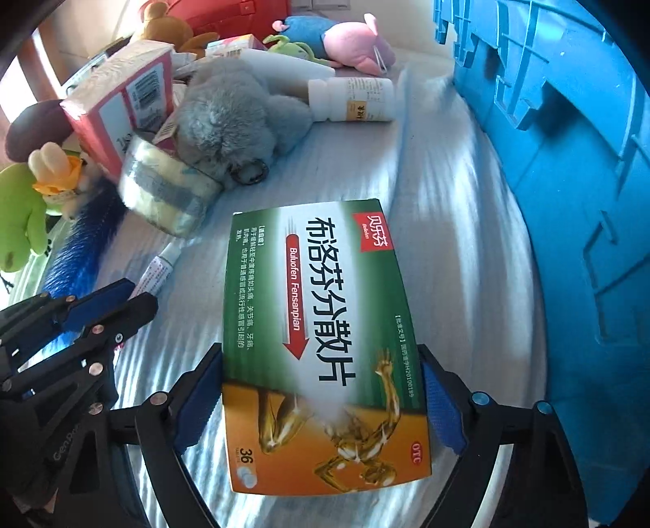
- The spot at (356, 85) and the spot at (450, 291): which one is nearer to the camera?
- The spot at (450, 291)
- The spot at (440, 133) and the spot at (502, 206): which one is nearer to the camera?
- The spot at (502, 206)
- The spot at (464, 319) and the spot at (362, 184): which one is nearer to the camera?
- The spot at (464, 319)
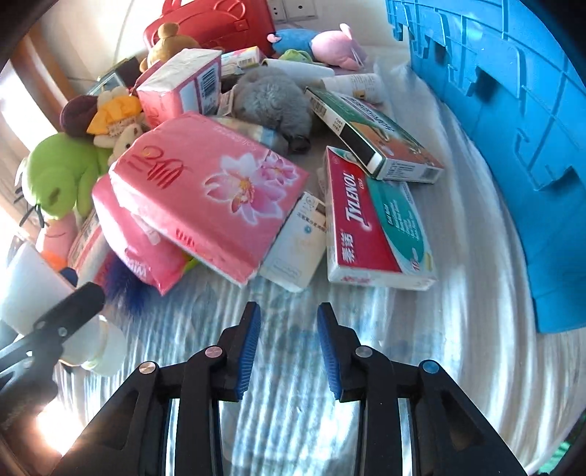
- The spot at (132, 195) and the spot at (340, 379): which one is nearer to the camera?
- The spot at (340, 379)
- The spot at (285, 262) and the spot at (352, 110): which one is nearer to the camera?
- The spot at (285, 262)
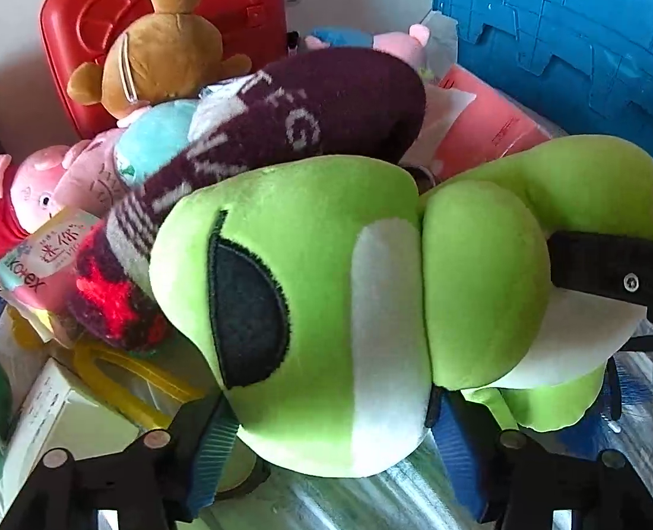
- The spot at (553, 449) and the spot at (605, 454): which one is nearer to the camera?
- The spot at (605, 454)
- The spot at (177, 362) and the spot at (538, 309): which one is nearer to the camera?
- The spot at (538, 309)
